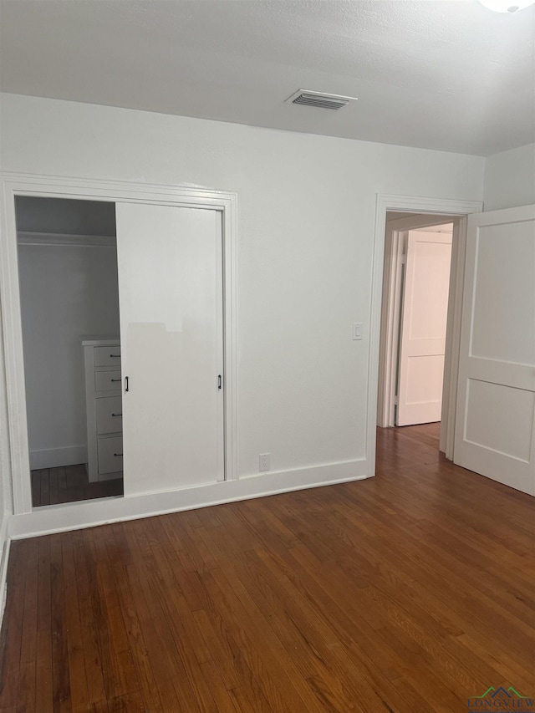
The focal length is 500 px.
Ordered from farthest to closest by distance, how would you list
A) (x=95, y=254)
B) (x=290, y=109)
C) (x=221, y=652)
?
(x=95, y=254) > (x=290, y=109) > (x=221, y=652)

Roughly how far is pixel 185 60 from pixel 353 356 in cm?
231

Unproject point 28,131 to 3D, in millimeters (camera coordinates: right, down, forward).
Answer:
(-1336, -1259, 2789)

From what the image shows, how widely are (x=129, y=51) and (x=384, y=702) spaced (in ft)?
9.47

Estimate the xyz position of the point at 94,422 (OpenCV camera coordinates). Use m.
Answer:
(-1.38, 0.53, 3.99)

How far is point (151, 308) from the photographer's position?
3.22 meters

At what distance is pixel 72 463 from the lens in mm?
4473

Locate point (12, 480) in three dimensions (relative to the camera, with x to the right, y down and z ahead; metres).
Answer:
(-1.51, 0.74, 2.96)

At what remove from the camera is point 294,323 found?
143 inches

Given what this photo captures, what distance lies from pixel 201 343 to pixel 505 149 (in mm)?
2797

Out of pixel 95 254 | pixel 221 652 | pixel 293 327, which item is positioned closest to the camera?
pixel 221 652

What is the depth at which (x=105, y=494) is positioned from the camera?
150 inches

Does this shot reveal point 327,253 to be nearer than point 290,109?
No

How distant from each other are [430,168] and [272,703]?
367cm

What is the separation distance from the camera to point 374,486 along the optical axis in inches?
152

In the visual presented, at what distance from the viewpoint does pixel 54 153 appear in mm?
2854

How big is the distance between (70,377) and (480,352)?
3541mm

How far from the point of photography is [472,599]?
8.01 ft

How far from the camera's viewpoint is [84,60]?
7.73ft

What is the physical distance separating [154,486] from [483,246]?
123 inches

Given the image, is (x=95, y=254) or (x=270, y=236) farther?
(x=95, y=254)

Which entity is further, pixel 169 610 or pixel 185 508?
pixel 185 508

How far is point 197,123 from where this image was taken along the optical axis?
3170 millimetres
